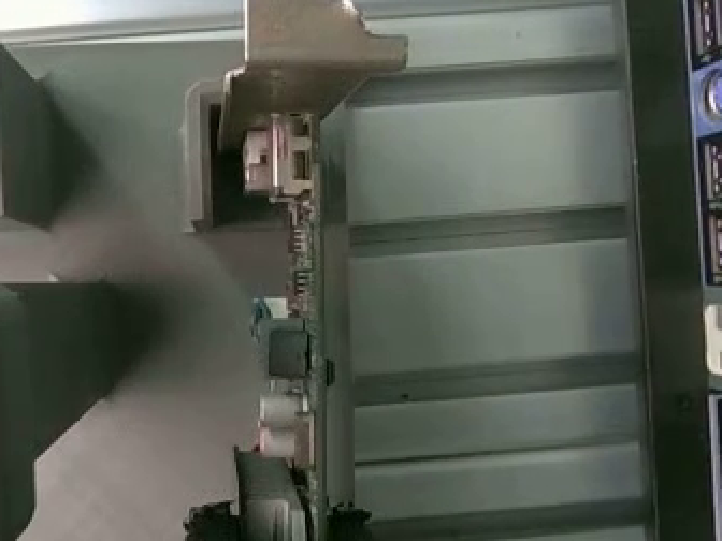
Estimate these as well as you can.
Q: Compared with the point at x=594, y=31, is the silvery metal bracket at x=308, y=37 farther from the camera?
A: no
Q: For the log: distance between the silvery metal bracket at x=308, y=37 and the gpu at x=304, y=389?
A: It comes to 2.8 in.
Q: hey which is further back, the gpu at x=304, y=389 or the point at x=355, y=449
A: The point at x=355, y=449 is the more distant one.
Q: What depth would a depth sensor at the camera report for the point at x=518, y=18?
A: Looks like 9.2 in.
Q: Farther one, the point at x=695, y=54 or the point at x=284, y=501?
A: Farther: the point at x=695, y=54
